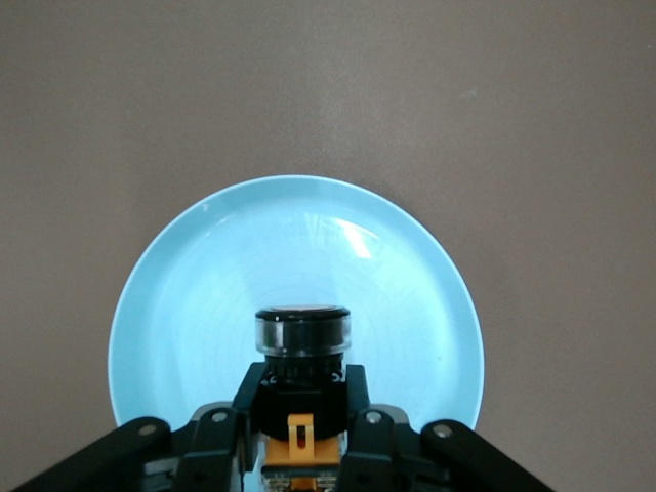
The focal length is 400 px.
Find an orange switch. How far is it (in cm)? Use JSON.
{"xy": [300, 449], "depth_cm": 13.0}
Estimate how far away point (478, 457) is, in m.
0.098
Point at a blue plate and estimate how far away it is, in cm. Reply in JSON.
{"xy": [204, 297], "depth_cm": 21.3}
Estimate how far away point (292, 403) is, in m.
0.131
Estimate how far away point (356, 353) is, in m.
0.208
